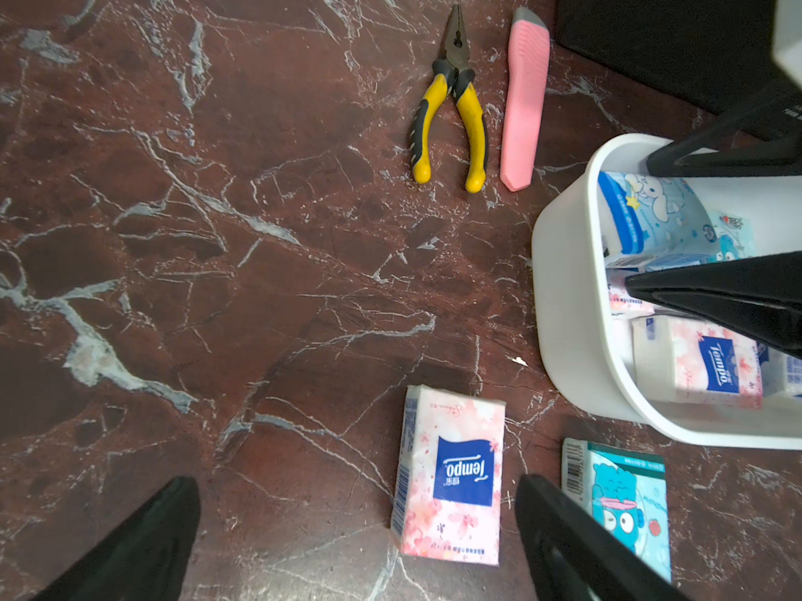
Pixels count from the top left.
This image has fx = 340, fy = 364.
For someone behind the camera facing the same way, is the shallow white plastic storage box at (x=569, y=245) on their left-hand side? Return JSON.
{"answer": "no"}

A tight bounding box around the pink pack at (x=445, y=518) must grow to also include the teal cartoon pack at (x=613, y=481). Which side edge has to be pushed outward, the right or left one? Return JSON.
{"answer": "right"}

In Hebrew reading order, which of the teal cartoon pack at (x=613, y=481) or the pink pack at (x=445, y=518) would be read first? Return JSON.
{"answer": "the teal cartoon pack"}

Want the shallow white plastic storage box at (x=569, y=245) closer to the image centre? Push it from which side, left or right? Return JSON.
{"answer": "right"}

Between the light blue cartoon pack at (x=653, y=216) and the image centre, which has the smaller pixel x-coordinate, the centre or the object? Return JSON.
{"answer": "the centre"}

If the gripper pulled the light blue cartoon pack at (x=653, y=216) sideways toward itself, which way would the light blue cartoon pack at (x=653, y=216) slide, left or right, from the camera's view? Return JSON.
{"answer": "left"}

